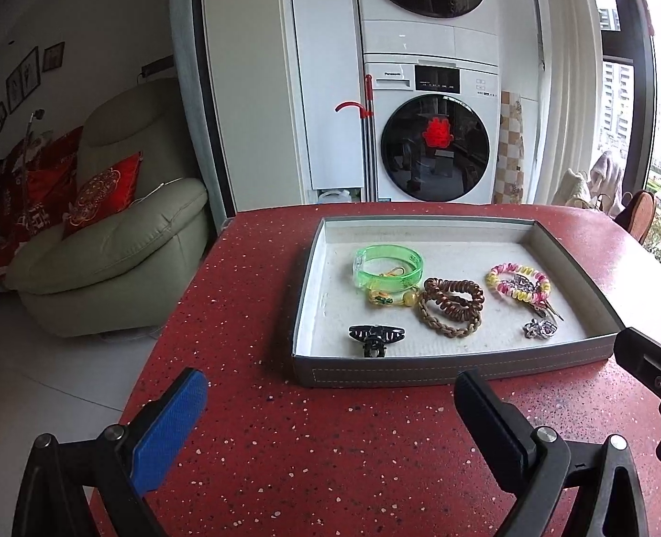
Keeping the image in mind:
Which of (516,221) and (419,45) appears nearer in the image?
(516,221)

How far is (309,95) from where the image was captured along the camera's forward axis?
1080 millimetres

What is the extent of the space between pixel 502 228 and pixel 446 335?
0.659 ft

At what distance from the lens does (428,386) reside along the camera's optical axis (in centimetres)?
19.4

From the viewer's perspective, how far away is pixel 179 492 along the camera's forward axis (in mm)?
134

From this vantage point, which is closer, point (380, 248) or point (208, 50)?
point (380, 248)

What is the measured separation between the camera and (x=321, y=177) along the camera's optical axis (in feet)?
4.267

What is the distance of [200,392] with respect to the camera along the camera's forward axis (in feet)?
0.328

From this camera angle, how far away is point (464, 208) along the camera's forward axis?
44.9 cm

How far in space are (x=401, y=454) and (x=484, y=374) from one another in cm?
8.3

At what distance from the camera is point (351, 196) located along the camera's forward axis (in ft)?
4.437

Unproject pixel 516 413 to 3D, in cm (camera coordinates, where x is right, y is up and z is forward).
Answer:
(5.9, -4.5, 7.1)

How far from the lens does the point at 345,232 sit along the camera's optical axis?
1.184ft

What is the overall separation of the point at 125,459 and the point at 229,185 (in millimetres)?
1064

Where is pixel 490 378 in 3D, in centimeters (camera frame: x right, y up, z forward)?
(12.0, -8.1, 18.6)

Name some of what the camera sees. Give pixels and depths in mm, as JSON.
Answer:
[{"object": "red speckled table", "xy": [326, 436], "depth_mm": 171}, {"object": "stacked washer", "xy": [435, 149], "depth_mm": 1146}, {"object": "pale armchair", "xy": [110, 255], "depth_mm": 723}]

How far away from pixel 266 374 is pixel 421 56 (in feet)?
4.086

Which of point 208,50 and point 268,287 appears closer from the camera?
point 268,287
